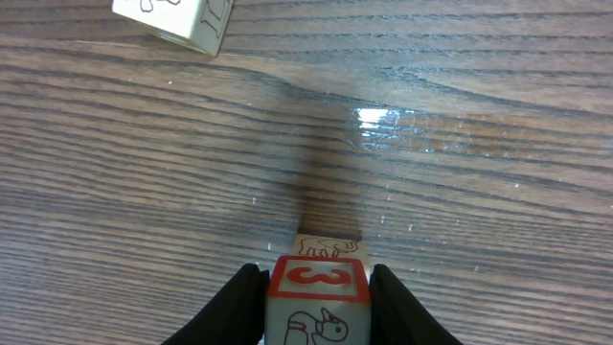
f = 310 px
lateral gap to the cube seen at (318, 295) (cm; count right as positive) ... +0.4
